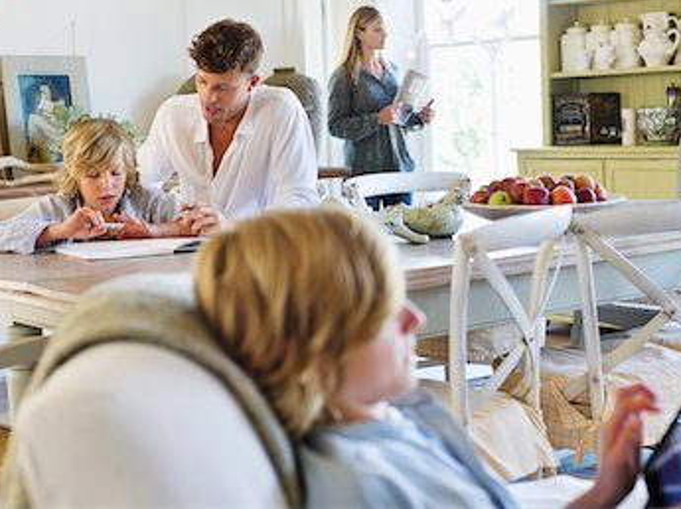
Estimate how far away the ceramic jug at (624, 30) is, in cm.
575.0
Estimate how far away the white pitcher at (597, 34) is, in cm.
585.5
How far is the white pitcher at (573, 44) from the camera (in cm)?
595.3
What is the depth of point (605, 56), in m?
5.820
